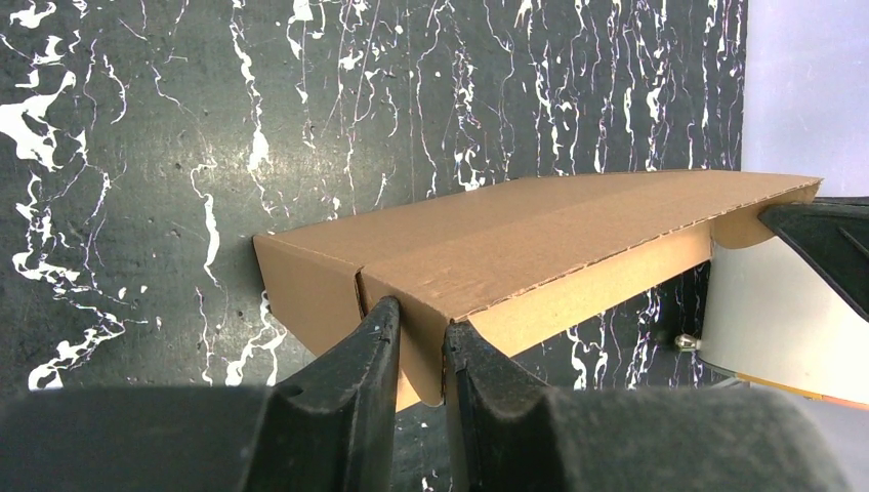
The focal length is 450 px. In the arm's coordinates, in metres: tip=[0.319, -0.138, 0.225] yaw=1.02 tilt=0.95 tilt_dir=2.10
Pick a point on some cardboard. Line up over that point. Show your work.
Cardboard: pixel (516, 255)
Spot straight below the gripper: (266, 255)
Gap right in the image ~ 0.042 m
Gap up in the image ~ 0.014 m
Image right, in the arm's axes = (cos(yaw), sin(yaw)) = (cos(1.02), sin(1.02)) = (0.523, 0.852)
Image up, in the arm's axes = (-sin(yaw), cos(yaw)) = (-0.852, 0.523)
Move = gap right * image right + gap up * image up = 0.042 * (0.523, 0.852) + 0.014 * (-0.852, 0.523) = (0.010, 0.043) m
Target = tip + move = (0.319, -0.138) + (0.010, 0.043) = (0.329, -0.095) m
Length of the move = sqrt(0.010**2 + 0.043**2) = 0.044 m
Lined up already (within 0.02 m)? 0.044 >= 0.02, so no
